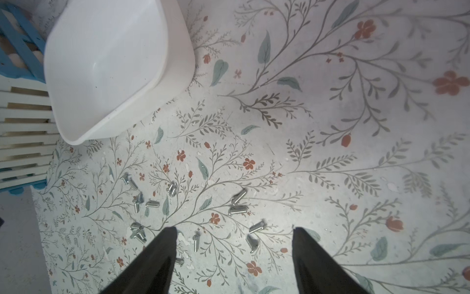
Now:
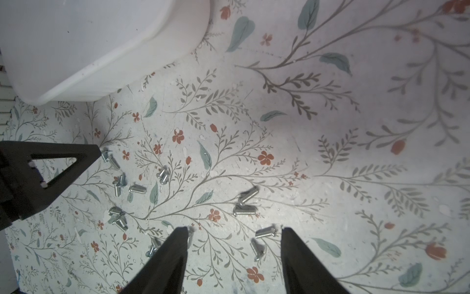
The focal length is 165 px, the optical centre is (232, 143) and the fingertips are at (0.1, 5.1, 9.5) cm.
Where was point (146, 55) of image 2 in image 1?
[151, 97]
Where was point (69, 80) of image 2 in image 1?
[99, 123]
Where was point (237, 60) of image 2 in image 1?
[218, 91]
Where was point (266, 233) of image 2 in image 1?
[257, 228]
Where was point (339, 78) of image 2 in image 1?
[293, 94]
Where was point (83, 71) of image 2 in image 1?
[109, 116]
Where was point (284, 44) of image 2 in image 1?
[251, 75]
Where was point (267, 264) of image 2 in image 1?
[262, 257]
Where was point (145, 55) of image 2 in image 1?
[151, 97]
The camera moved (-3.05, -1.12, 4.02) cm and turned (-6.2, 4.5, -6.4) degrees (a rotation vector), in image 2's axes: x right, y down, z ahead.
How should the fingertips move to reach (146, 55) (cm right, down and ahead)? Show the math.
Same point in image 1: (151, 97)
Lens distortion: small
Corrected for the turn = (151, 97) rotated by (6.2, -4.5, 6.4) degrees = (138, 64)
Shift in y = 64 - 55 = 9 px, too small to triangulate
Depth: about 14.0 cm
Right of the camera: about -7.4 cm
Down from the camera: about -7.1 cm
From the fingertips = (right, down, depth) - fingertips = (-7.4, -7.1, 14.0) - (0.1, 5.1, 9.5) = (-7.5, -12.2, 4.5) cm
Between the fingers? no
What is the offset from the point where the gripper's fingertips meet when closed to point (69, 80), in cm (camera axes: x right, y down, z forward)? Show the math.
Same point in image 1: (99, 123)
Lens distortion: small
Corrected for the turn = (99, 123) rotated by (6.2, -4.5, 6.4) degrees = (77, 85)
Shift in x = 77 - 69 = 8 px, too small to triangulate
Depth: about 14.8 cm
Right of the camera: about -14.8 cm
Down from the camera: about -5.3 cm
From the fingertips = (right, down, depth) - fingertips = (-14.8, -5.3, 14.8) - (0.1, 5.1, 9.5) = (-14.9, -10.4, 5.3) cm
Between the fingers? no
